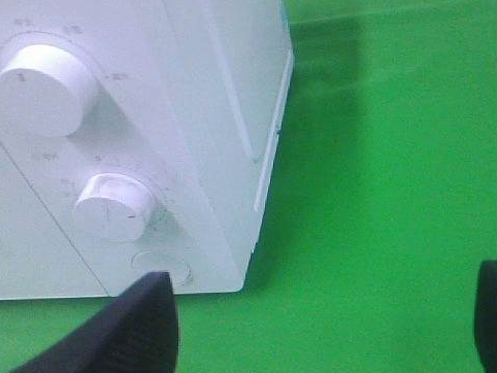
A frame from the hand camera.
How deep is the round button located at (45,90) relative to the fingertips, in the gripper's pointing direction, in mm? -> approximately 116 mm
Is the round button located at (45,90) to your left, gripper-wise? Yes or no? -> yes
